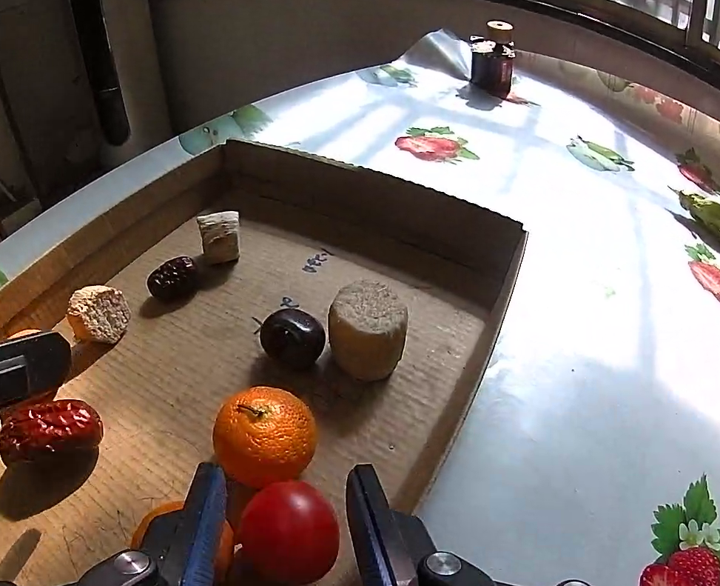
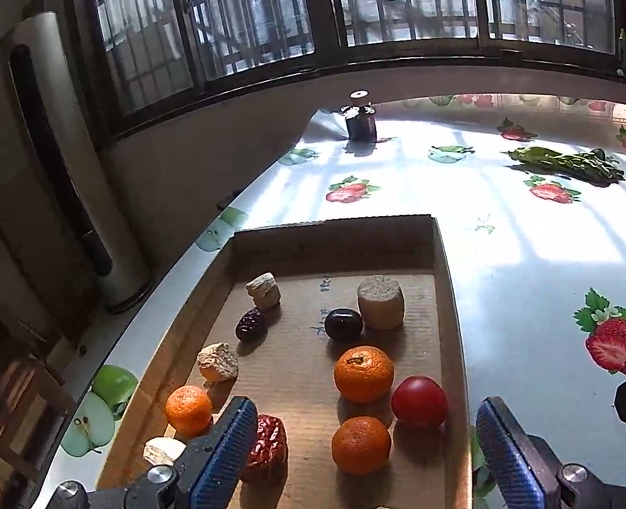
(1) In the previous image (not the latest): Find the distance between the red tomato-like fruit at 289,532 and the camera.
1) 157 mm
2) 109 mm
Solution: 2
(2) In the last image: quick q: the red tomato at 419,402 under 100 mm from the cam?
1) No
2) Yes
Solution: 1
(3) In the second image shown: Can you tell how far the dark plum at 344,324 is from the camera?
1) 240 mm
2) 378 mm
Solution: 1
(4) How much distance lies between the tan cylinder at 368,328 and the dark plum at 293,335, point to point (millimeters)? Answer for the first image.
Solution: 32 mm.
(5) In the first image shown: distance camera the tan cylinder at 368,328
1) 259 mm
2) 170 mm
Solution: 2
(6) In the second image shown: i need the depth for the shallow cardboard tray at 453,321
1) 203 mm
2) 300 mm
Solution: 1
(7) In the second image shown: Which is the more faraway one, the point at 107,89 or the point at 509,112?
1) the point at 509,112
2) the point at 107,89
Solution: 2
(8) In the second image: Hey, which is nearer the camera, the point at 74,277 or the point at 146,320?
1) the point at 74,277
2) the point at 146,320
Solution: 2
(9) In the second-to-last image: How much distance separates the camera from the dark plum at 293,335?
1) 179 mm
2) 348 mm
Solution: 1
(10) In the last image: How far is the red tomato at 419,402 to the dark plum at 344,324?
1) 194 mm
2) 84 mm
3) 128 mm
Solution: 2
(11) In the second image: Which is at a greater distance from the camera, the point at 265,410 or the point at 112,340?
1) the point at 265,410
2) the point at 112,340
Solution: 2
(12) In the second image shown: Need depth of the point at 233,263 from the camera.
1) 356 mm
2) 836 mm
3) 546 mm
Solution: 1
